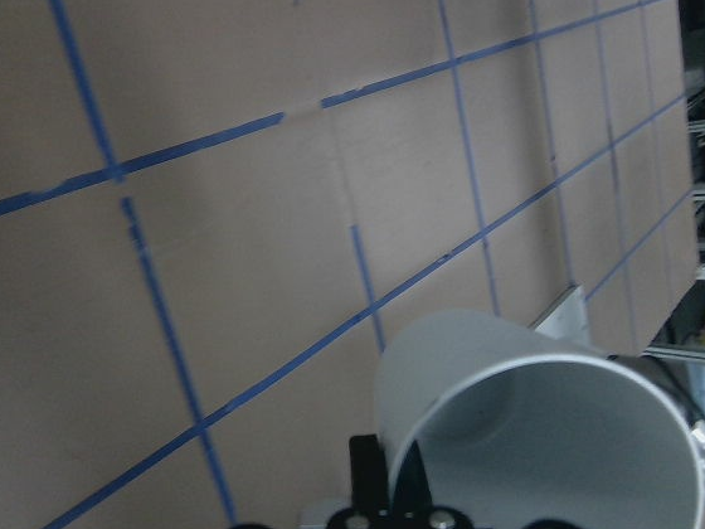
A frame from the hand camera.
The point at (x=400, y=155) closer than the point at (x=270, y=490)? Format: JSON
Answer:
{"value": false}
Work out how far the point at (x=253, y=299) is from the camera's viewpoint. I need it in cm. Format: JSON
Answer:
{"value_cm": 57.0}
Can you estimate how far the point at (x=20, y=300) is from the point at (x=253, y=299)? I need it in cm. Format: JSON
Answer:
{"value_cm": 20.8}
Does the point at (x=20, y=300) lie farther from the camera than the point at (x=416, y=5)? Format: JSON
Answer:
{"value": false}
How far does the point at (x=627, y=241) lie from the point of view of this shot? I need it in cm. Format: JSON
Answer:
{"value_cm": 124.2}
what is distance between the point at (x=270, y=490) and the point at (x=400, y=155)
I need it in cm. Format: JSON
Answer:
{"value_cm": 41.1}
